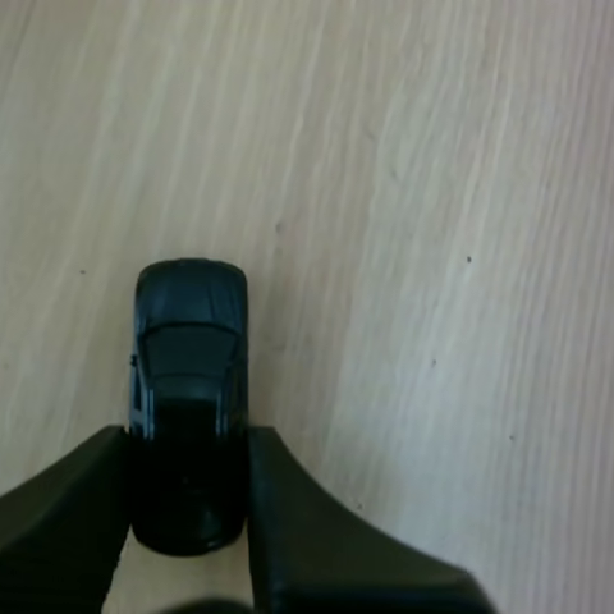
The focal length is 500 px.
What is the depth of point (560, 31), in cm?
14.3
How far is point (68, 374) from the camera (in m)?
0.128
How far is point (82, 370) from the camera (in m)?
0.129
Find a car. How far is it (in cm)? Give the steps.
Location: (188, 358)
Opposite edges: (188, 259), (188, 554)
Apparent span = 554 - 259 = 295 px
Physical span ≈ 6.6 cm
Depth = focal length × physical span / apparent span = 500 × 6.6 / 295 = 11.2 cm
